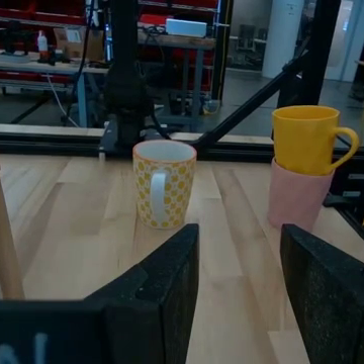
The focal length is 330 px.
Advance the TCP 20 centimeters along its approach direction: would it remain short of the pink mug at x=300, y=194?
(A) Yes
(B) No
=> A
need to line the fingers up with the pink mug at x=300, y=194, which way, left or right?
(A) right
(B) left
=> A
